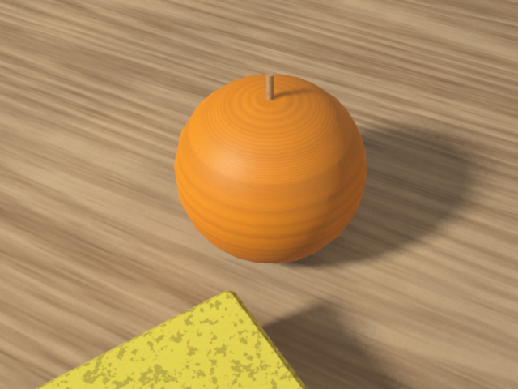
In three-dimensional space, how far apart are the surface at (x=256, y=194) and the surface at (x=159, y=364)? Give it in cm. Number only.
6.2
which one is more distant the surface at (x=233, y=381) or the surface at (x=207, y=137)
surface at (x=207, y=137)
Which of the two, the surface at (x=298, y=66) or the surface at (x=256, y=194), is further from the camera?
surface at (x=298, y=66)
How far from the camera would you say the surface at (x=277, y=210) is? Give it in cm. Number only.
22.3
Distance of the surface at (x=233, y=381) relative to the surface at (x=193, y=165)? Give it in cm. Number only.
7.6
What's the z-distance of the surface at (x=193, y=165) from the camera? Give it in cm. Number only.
23.3
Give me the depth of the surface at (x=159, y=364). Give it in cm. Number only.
20.1
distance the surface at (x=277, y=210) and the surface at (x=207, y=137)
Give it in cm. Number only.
3.5
